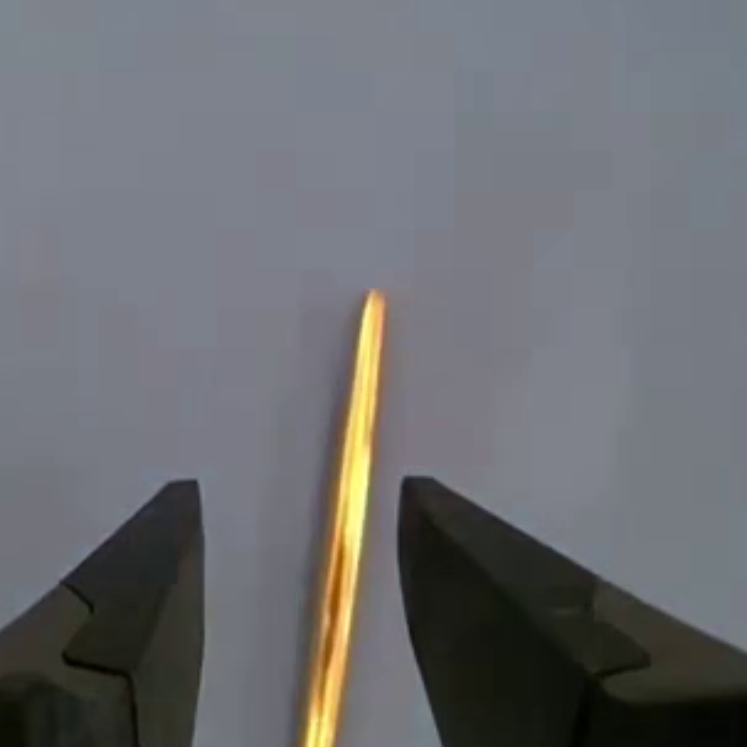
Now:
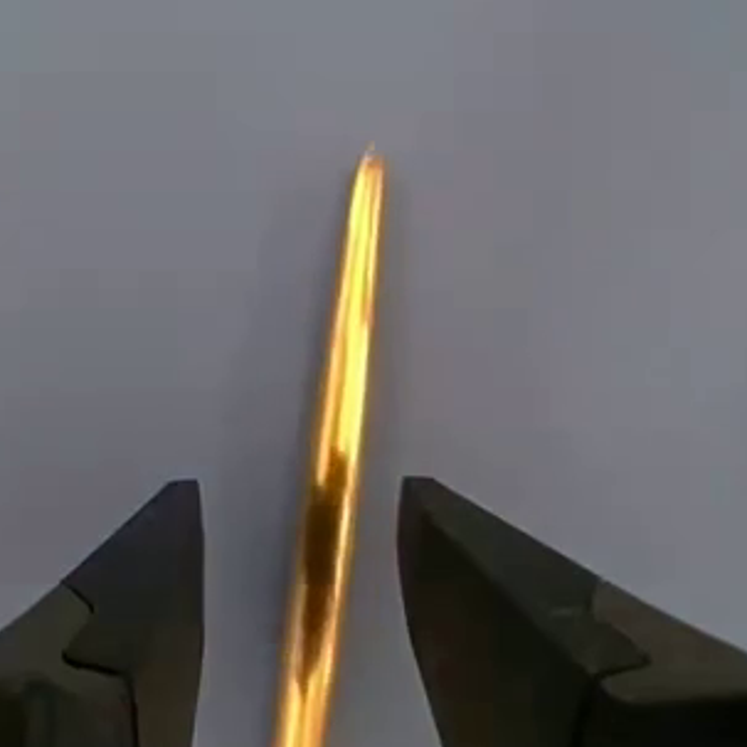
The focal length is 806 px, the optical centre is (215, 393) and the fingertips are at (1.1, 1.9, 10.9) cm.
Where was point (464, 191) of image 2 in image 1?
[436, 322]
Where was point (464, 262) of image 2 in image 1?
[436, 374]
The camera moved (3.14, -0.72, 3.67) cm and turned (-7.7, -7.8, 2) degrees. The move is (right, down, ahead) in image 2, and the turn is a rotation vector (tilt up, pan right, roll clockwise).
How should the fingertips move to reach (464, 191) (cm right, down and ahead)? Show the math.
Match in image 1: (436, 322)
Lens distortion: small
Corrected for the turn = (436, 322) rotated by (7.7, 7.8, -2) degrees = (561, 194)
Parallax in x = 561 - 464 = 97 px
Pixels from centre = 561 - 215 = 346 px
Depth = (focal length × move right - pixels from centre × move ahead) / parallax = (806 × 3.14 - 346 × 3.67) / 97 = (2530.84 - 1269.82) / 97 = 1261.02 / 97 = 13.0 cm
Right of the camera = (x - centre x) × depth / focal length = (464 - 215) × 13.0 / 806 = 4.0 cm
Down from the camera = (y - centre y) × depth / focal length = (191 - 393) × 13.0 / 806 = -3.3 cm
Offset = (right, down, depth) - fingertips = (4.0, -3.3, 13.0) - (1.1, 1.9, 10.9) = (2.9, -5.2, 2.1) cm
Between the fingers? no
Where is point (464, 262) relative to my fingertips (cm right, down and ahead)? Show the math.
Match in image 1: (436, 374)
Lens distortion: small
Corrected for the turn = (436, 374) rotated by (7.7, 7.8, -2) degrees = (561, 251)
Parallax in x = 561 - 464 = 97 px
Pixels from centre = 561 - 215 = 346 px
Depth = (focal length × move right - pixels from centre × move ahead) / parallax = (806 × 3.14 - 346 × 3.67) / 97 = (2530.84 - 1269.82) / 97 = 1261.02 / 97 = 13.0 cm
Right of the camera = (x - centre x) × depth / focal length = (464 - 215) × 13.0 / 806 = 4.0 cm
Down from the camera = (y - centre y) × depth / focal length = (262 - 393) × 13.0 / 806 = -2.1 cm
Offset = (right, down, depth) - fingertips = (4.0, -2.1, 13.0) - (1.1, 1.9, 10.9) = (2.9, -4.0, 2.1) cm
Between the fingers? no
